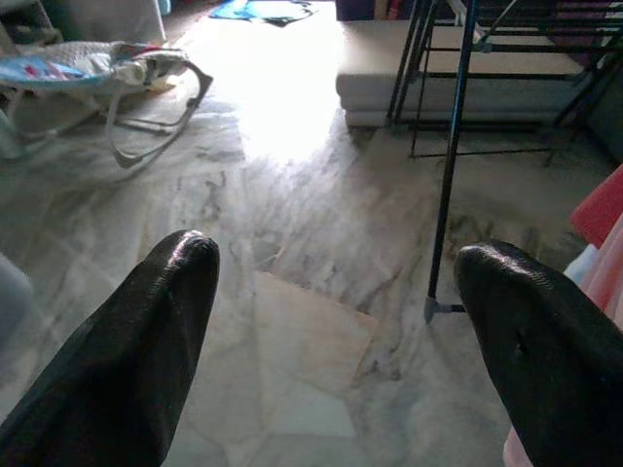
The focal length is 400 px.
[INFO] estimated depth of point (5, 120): 125 cm.
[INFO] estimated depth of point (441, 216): 77 cm.
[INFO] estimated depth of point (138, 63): 122 cm.
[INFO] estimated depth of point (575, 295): 7 cm.
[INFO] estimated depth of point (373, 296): 92 cm.
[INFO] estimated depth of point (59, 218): 112 cm.
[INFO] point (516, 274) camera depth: 8 cm.
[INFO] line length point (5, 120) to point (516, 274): 160 cm.
